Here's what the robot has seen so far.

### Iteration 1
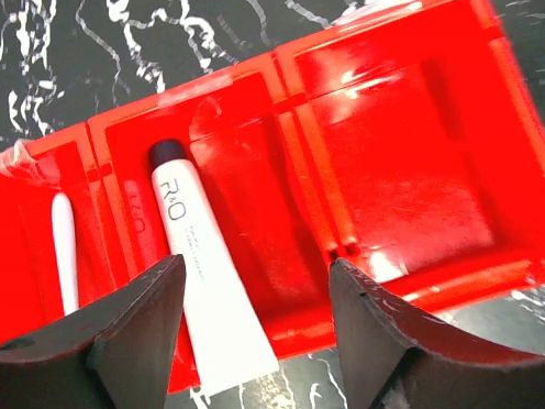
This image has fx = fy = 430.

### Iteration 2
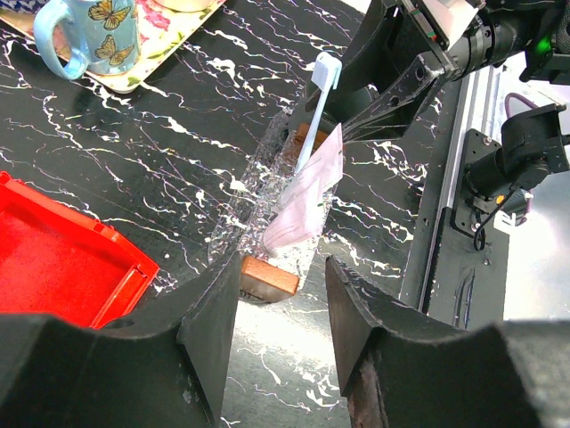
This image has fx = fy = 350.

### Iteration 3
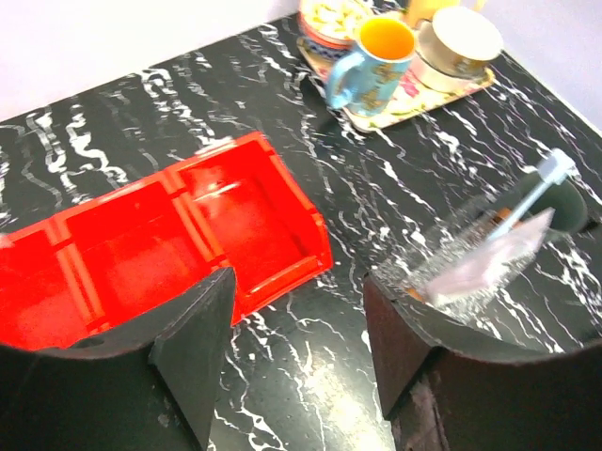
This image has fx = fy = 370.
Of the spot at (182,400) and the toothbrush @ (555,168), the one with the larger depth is the toothbrush @ (555,168).
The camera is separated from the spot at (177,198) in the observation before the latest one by 16.4in.
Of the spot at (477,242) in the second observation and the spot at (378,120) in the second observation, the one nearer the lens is the spot at (378,120) in the second observation.
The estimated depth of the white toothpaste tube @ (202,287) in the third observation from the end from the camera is 10.5in.
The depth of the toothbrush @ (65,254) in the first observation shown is 12.0in.
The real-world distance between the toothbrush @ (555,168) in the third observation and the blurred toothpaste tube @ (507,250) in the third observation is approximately 4.0in.
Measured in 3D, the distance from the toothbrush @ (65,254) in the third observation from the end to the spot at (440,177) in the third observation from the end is 10.8in.
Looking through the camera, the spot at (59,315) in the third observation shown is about 15.7in away.
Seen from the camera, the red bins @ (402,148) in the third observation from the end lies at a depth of 12.2in.
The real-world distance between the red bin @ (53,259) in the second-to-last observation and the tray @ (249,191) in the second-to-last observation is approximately 8.9in.
